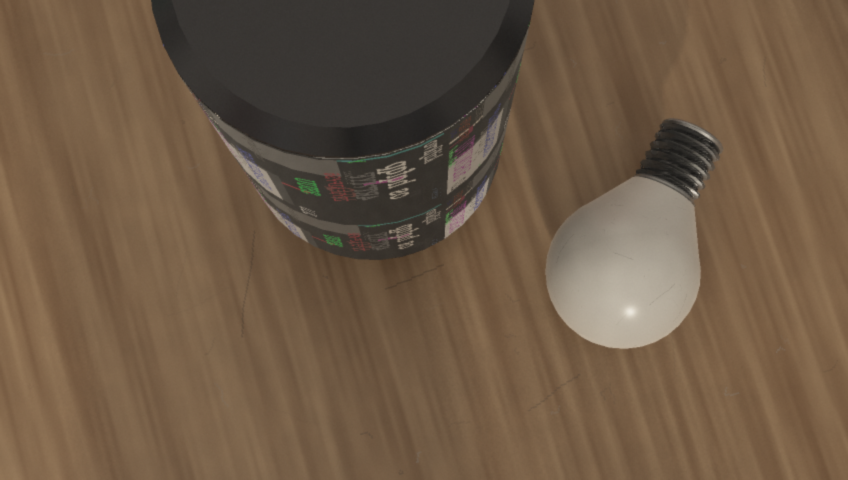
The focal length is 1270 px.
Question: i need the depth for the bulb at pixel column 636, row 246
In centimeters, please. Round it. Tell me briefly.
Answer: Its depth is about 29cm.

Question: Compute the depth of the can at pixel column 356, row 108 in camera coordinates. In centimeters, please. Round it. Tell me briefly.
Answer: The depth is 21cm.

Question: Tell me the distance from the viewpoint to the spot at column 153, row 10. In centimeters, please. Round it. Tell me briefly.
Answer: Depth: 21cm.

